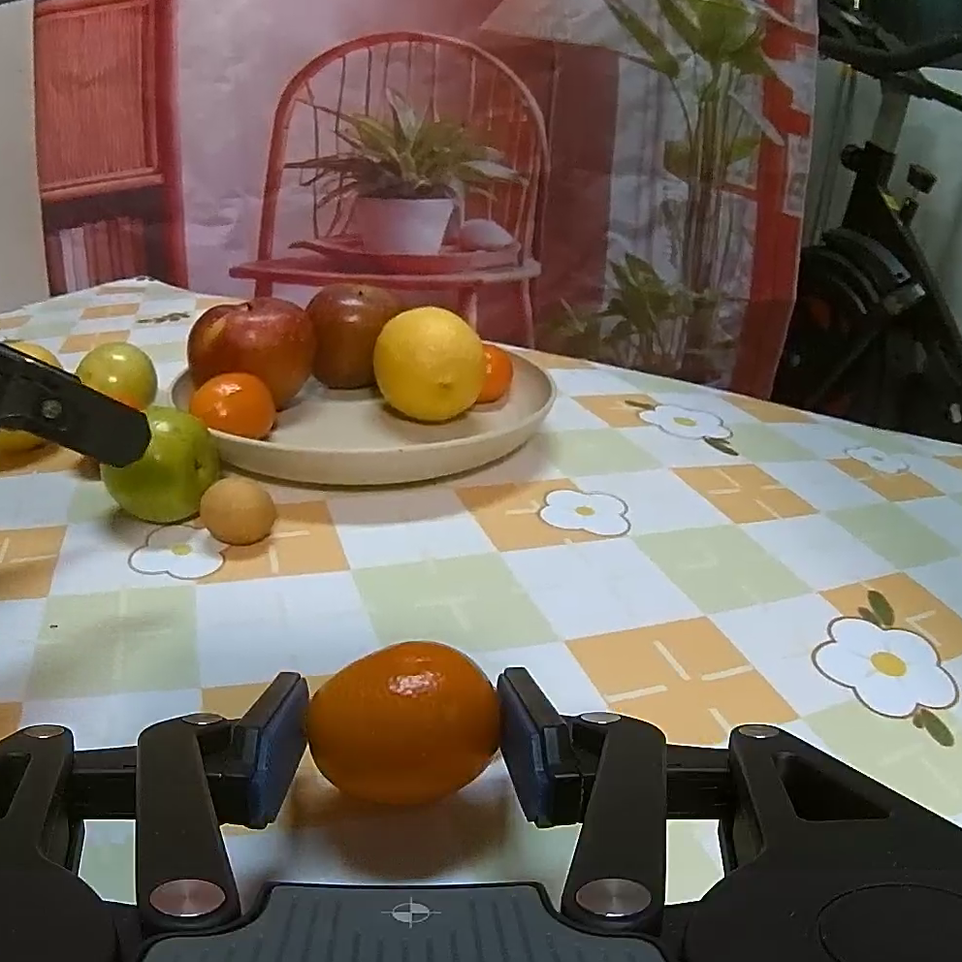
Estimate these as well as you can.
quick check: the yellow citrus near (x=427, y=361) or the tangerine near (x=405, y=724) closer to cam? That's the tangerine.
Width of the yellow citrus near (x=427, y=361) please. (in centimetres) 5.4 centimetres
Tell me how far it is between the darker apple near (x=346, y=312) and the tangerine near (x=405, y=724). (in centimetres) 29.7 centimetres
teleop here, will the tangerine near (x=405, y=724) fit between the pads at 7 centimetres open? Yes
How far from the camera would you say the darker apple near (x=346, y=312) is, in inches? Close to 15.1 inches.
